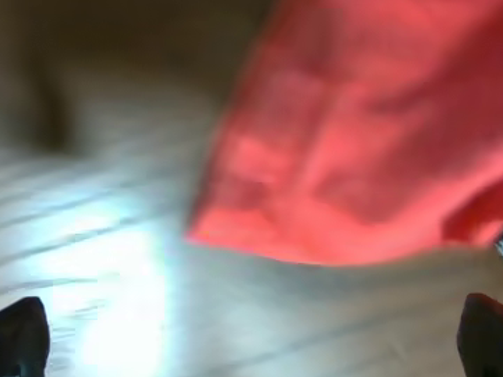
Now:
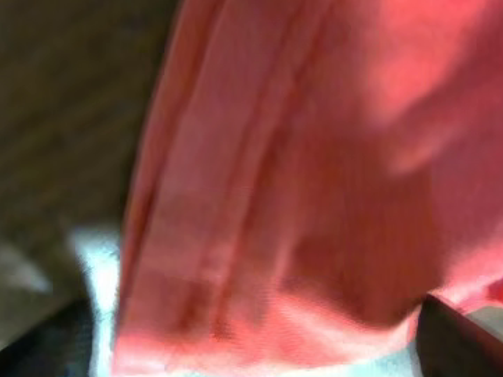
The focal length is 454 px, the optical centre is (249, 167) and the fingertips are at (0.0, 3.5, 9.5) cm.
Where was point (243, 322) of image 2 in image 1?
[281, 216]
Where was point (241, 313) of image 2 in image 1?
[281, 209]
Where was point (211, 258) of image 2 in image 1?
[270, 168]
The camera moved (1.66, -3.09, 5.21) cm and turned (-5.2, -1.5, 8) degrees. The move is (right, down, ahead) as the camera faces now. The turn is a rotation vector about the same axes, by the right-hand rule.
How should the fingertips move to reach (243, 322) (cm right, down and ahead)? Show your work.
In image 1: (281, 216)
Lens distortion: small
Corrected for the turn = (281, 216) rotated by (5.2, 1.5, -8) degrees = (296, 169)
Parallax in y = 169 - 322 = -153 px
Pixels from centre = 169 - 167 = 2 px
Depth = (focal length * move down - pixels from centre * move ahead) / parallax = (454 * (-3.09) - 2 * 5.21) / (-153) = (-1402.86 - 10.42) / (-153) = -1413.28 / (-153) = 9.2 cm
Right of the camera = (x - centre x) * depth / focal length = (243 - 249) * 9.2 / 454 = -0.1 cm
Down from the camera = (y - centre y) * depth / focal length = (322 - 167) * 9.2 / 454 = 3.1 cm
Offset = (right, down, depth) - fingertips = (-0.1, 3.1, 9.2) - (0.0, 3.5, 9.5) = (-0.1, -0.4, -0.3) cm
Would closing now pinch that exact spot? yes
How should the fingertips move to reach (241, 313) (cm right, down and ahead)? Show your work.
In image 1: (281, 209)
Lens distortion: small
Corrected for the turn = (281, 209) rotated by (5.2, 1.5, -8) degrees = (295, 162)
Parallax in y = 162 - 313 = -151 px
Pixels from centre = 162 - 167 = -5 px
Depth = (focal length * move down - pixels from centre * move ahead) / parallax = (454 * (-3.09) - (-5) * 5.21) / (-151) = (-1402.86 - (-26.05)) / (-151) = -1376.81 / (-151) = 9.1 cm
Right of the camera = (x - centre x) * depth / focal length = (241 - 249) * 9.1 / 454 = -0.2 cm
Down from the camera = (y - centre y) * depth / focal length = (313 - 167) * 9.1 / 454 = 2.9 cm
Offset = (right, down, depth) - fingertips = (-0.2, 2.9, 9.1) - (0.0, 3.5, 9.5) = (-0.2, -0.6, -0.4) cm
Would closing now pinch that exact spot? yes
